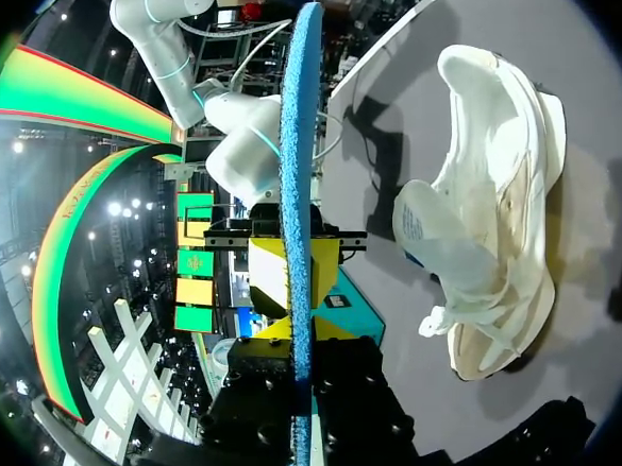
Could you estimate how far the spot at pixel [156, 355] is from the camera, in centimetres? 469.9 cm
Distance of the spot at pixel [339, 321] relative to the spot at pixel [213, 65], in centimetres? 259.0 cm
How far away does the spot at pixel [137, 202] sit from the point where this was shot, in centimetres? 476.3 cm
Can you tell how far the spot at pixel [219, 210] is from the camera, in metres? 2.407 m
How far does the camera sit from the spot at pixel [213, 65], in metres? 1.720 m
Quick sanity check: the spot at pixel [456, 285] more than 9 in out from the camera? no
